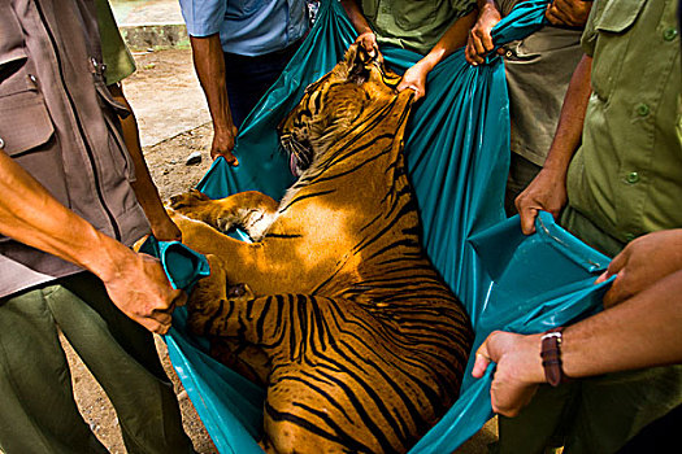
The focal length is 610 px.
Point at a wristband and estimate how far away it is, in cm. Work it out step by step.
Location: (552, 357)
Edge pixels: (551, 330), (555, 385)
Span in pixels = √((555 - 551)² + (385 - 330)²) = 55 px
True span ≈ 6.0 cm
Distance = focal length · true span / span in pixels = 610 · 6.0 / 55 = 66.5 cm
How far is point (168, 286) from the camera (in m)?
0.794
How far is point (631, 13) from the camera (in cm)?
76.9
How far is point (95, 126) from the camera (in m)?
0.787
